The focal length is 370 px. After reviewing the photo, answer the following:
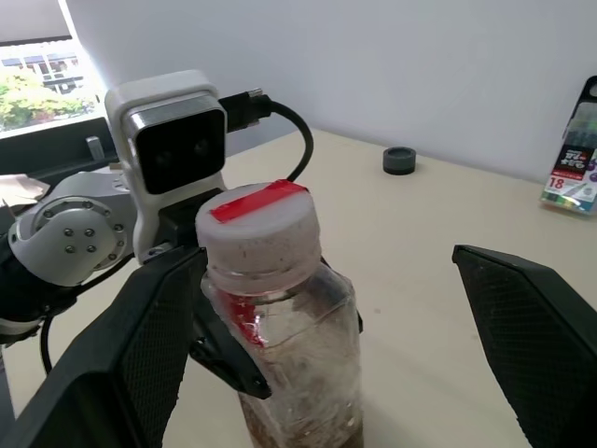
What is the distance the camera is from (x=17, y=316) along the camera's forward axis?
0.253 m

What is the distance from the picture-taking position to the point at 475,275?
0.092m

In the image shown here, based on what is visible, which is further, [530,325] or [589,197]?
[589,197]

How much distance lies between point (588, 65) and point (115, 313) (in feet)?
2.255

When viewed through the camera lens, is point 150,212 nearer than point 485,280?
No

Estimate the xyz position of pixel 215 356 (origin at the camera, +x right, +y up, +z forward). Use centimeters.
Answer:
(-3.1, -5.1, 14.2)

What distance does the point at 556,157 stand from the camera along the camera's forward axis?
0.593m

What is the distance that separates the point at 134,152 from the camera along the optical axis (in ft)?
0.516

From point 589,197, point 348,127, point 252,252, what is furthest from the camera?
point 348,127

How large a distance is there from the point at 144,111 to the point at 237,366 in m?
0.113

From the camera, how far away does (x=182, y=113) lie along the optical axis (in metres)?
0.158

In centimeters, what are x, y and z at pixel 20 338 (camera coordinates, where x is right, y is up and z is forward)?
(-20.5, -8.5, 27.3)

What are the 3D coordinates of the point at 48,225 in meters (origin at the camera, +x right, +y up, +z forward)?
(-0.160, 0.000, 0.238)

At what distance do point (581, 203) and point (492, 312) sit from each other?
569 mm

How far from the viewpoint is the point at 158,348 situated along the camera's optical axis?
0.069 m

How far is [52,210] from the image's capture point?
0.241 m

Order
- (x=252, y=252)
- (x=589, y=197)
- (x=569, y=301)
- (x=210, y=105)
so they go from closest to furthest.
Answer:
(x=569, y=301)
(x=252, y=252)
(x=210, y=105)
(x=589, y=197)

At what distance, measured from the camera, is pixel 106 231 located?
25.1 cm

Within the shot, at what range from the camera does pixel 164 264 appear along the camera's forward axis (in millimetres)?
83

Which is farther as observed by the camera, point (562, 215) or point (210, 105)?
point (562, 215)

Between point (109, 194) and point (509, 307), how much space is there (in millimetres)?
245

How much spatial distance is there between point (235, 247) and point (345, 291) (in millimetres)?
53

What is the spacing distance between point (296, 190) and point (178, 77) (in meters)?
0.085
